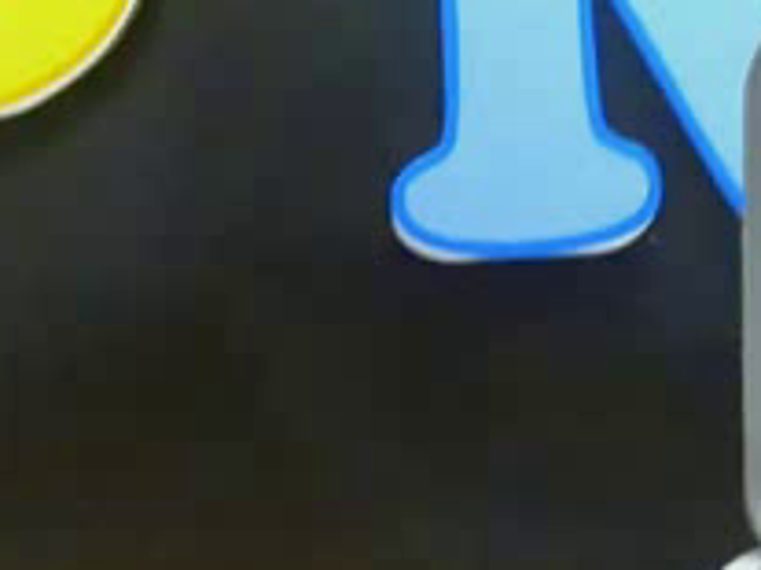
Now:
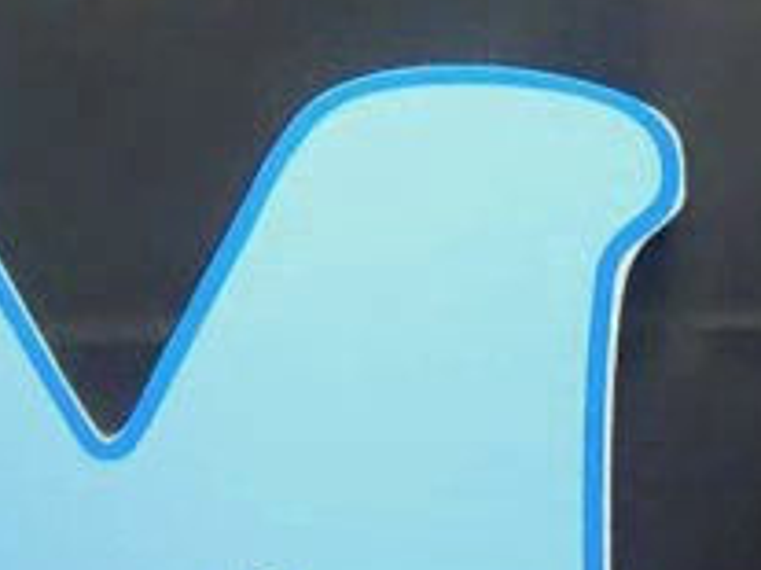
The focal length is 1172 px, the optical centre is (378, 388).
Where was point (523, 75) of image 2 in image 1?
out of view
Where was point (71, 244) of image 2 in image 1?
out of view
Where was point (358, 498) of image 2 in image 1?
out of view
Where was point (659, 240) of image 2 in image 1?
out of view
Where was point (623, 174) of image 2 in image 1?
out of view
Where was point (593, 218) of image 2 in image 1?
out of view
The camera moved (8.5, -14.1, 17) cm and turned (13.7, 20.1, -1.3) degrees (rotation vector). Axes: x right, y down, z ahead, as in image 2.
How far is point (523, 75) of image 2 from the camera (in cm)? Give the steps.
In image 1: out of view, so can't triangulate
Depth ~ 32.3 cm
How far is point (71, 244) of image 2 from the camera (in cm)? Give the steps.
In image 1: out of view, so can't triangulate
Depth ~ 31.8 cm
